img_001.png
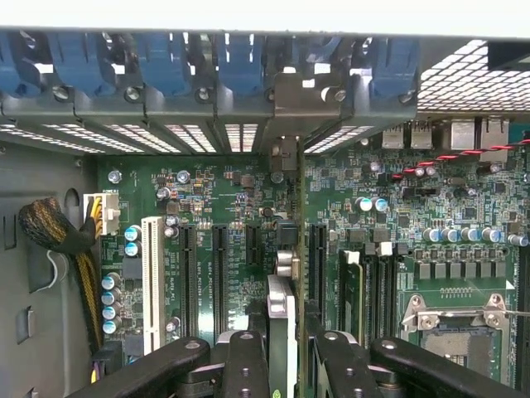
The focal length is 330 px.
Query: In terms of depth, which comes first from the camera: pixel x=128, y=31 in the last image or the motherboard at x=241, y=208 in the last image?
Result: pixel x=128, y=31 in the last image
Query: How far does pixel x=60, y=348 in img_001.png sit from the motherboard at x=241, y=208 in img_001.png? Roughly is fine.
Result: 124 mm
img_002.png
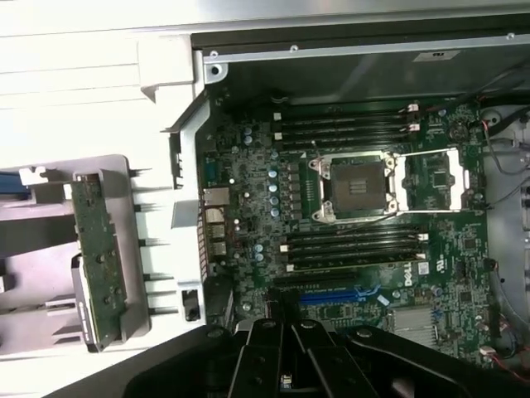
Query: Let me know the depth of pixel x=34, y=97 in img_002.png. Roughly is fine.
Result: 369 mm
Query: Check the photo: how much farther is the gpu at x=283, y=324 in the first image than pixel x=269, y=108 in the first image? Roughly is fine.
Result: 29 mm
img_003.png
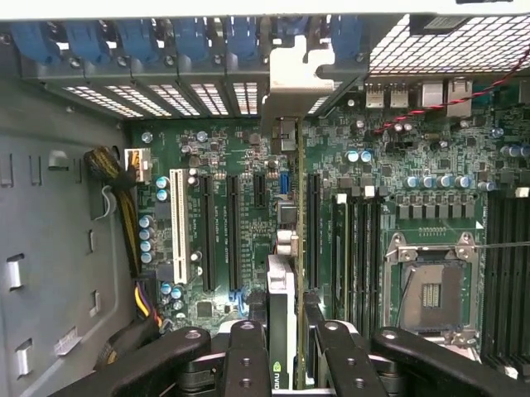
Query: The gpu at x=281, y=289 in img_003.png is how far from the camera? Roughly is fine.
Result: 135 mm
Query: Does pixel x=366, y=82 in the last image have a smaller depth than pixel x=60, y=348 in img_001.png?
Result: no
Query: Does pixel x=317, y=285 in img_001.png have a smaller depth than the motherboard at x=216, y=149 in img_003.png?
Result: yes
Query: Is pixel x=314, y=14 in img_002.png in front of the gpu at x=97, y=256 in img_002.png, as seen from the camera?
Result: no
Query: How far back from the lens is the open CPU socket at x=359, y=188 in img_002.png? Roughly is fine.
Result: 353 mm
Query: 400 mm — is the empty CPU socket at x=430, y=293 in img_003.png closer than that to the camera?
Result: yes
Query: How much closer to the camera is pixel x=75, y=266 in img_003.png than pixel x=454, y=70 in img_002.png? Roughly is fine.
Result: 89 mm
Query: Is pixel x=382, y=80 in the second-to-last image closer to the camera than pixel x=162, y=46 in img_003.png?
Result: no
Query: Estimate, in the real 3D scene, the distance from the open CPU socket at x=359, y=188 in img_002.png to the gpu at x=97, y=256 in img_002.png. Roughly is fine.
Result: 272 mm
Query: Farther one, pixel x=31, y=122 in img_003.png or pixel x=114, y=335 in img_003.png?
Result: pixel x=114, y=335 in img_003.png
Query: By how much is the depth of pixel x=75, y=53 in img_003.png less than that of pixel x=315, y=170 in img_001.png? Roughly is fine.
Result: 81 mm
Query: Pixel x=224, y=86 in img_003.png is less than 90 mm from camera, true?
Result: no
